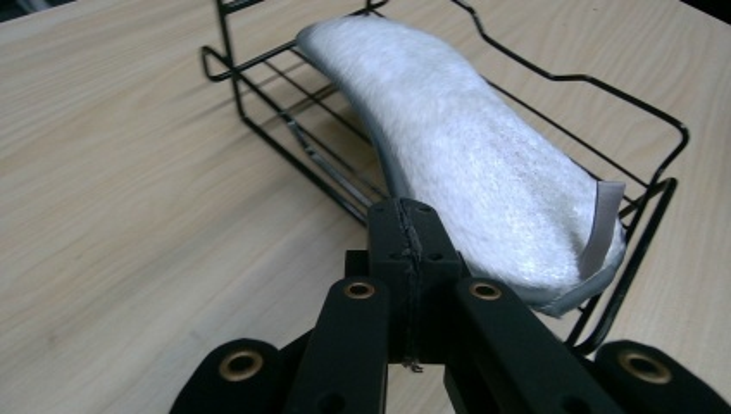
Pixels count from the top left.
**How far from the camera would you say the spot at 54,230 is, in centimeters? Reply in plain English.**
The spot at 54,230 has a depth from the camera of 16.7cm.

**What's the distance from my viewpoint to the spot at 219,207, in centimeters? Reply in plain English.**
The depth of the spot at 219,207 is 18.4cm.

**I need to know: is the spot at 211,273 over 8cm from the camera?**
Yes.

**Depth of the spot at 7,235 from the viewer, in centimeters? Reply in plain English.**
Seen from the camera, the spot at 7,235 lies at a depth of 16.3cm.

